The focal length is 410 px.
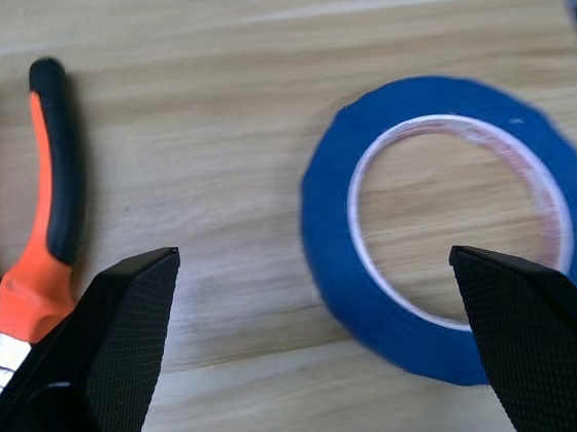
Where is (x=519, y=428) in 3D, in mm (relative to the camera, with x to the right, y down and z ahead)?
(43, 40, 75)

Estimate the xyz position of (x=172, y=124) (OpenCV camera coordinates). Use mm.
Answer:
(-49, -39, 171)

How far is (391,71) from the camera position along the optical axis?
0.629 ft

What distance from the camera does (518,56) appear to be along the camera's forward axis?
0.653ft

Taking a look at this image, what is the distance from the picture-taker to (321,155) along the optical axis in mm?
166

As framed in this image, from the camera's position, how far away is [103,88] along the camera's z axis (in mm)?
175

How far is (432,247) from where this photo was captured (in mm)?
165

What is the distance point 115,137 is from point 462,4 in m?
0.181

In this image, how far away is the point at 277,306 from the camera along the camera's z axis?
15.0cm

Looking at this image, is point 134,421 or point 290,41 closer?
point 134,421

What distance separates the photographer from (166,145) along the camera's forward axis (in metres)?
0.167

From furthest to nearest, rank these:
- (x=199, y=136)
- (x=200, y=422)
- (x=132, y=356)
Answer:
(x=199, y=136) > (x=200, y=422) > (x=132, y=356)

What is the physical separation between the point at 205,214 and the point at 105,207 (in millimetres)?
39

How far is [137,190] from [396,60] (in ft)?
0.436

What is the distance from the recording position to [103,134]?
166 mm

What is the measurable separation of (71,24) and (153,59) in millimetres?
44

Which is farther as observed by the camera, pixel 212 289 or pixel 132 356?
pixel 212 289

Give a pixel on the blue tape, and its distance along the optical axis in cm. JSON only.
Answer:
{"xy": [454, 227], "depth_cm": 16.9}
